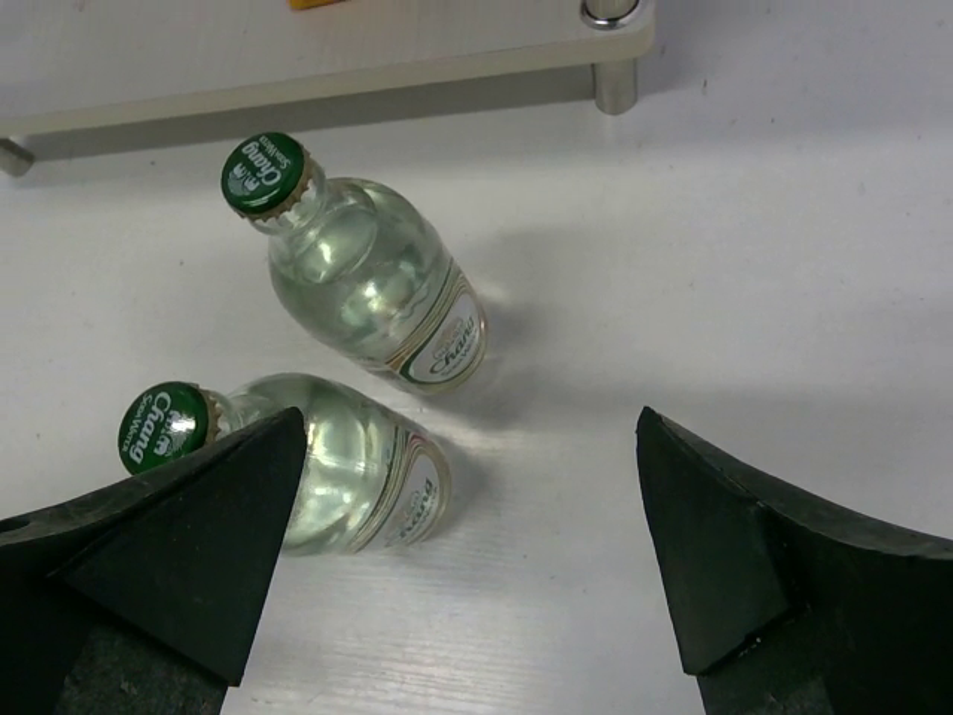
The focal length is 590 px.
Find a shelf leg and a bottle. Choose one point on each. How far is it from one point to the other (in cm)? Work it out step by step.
Shelf leg: at (614, 78), depth ≈ 31.5 cm
Bottle: at (365, 274), depth ≈ 19.8 cm
Offset across the image ≈ 16.4 cm
Depth offset = 31.5 - 19.8 = 11.7 cm
Straight-line distance = sqrt(offset across the image^2 + depth offset^2) = sqrt(16.4^2 + 11.7^2) = 20.1 cm
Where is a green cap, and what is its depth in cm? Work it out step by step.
Location: (167, 423)
Edge pixels: (118, 441), (208, 404)
Size in the image = sqrt((208 - 118)^2 + (441 - 404)^2) = 97 px
Actual size ≈ 2.6 cm
Depth = focal length * actual size / size in the image = 590 * 2.6 / 97 = 15.8 cm
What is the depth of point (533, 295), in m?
0.32
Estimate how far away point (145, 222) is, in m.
0.41
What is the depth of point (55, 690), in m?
0.07
